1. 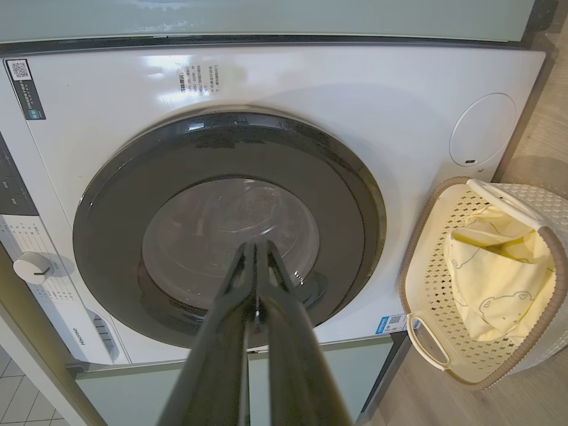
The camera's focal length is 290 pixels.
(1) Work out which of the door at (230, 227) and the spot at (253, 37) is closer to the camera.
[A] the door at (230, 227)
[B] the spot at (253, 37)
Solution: B
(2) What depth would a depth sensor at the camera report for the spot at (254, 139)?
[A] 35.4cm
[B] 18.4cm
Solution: A
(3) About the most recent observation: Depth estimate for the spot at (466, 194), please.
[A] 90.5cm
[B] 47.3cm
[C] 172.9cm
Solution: B
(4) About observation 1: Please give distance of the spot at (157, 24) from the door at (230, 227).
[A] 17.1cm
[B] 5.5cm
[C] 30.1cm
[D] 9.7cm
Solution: C
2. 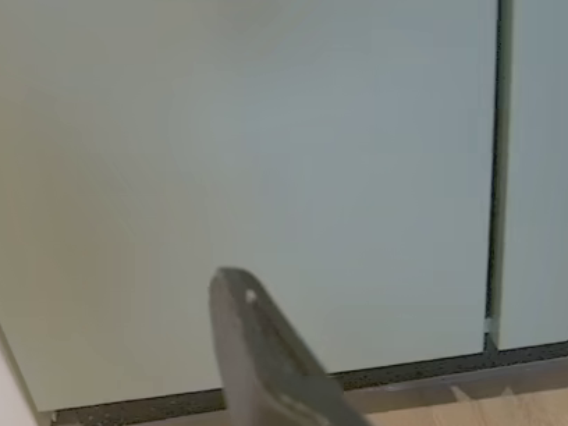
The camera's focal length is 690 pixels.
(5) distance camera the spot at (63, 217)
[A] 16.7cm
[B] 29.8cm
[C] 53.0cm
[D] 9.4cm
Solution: C
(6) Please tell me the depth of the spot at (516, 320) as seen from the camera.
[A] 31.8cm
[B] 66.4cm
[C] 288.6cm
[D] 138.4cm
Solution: B
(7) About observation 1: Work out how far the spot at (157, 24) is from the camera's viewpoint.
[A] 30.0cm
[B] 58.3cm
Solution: A
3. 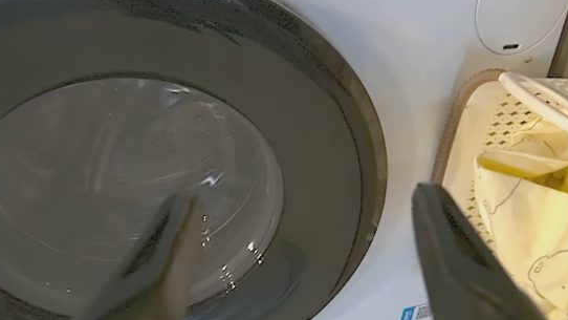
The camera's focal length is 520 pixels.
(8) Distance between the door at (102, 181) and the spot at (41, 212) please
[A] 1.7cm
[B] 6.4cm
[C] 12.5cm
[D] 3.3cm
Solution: B
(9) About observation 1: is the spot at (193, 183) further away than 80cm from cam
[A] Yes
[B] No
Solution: B
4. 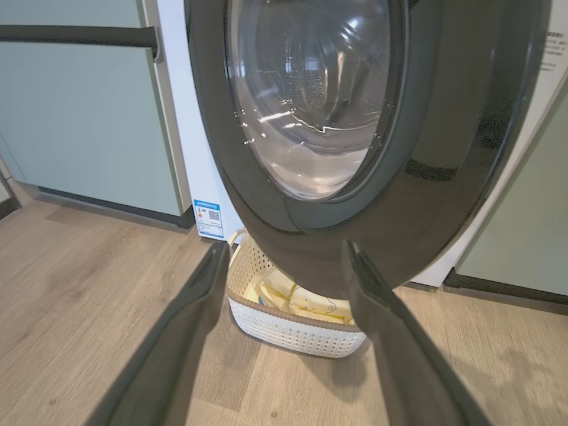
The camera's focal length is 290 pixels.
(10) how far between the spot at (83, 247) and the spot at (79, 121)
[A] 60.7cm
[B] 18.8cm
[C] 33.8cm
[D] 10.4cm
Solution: C
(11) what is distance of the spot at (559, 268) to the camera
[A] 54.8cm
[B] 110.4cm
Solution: A
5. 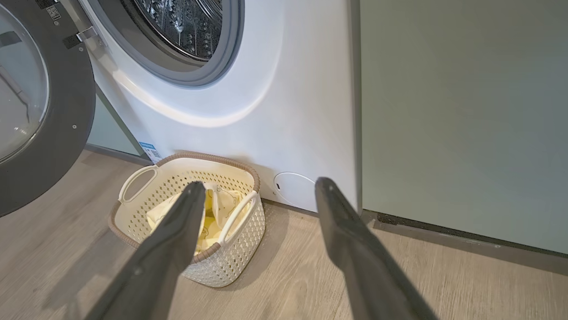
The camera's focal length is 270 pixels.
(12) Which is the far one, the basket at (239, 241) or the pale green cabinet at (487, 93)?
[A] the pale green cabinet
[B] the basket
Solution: B
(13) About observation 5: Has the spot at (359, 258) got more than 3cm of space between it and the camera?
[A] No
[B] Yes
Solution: B
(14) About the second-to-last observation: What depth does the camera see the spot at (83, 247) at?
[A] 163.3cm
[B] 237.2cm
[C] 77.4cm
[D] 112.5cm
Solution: C
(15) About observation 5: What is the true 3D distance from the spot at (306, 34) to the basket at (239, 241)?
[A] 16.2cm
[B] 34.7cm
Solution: B
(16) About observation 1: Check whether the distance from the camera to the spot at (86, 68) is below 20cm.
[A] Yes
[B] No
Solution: B
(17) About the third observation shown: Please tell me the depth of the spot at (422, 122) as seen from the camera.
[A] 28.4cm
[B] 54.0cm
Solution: B
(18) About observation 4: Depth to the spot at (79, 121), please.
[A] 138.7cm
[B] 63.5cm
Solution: B
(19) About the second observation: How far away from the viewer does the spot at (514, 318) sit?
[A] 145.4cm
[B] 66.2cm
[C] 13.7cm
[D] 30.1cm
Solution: B
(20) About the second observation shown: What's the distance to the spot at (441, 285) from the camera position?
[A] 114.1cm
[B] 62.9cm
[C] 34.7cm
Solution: B
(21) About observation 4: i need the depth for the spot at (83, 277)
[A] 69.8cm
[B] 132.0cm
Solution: A
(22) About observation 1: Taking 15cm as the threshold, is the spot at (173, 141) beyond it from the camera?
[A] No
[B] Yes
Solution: B
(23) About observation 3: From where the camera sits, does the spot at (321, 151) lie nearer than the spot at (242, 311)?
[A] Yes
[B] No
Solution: A
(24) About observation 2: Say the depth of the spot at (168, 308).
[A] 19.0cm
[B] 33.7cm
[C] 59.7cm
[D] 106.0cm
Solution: C
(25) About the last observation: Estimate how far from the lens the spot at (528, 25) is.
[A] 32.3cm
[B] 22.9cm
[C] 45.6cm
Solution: B
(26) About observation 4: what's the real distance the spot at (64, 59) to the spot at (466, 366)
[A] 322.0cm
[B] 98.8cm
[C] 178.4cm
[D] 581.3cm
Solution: B
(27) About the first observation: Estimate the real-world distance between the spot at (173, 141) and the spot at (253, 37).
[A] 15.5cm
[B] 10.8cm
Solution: A
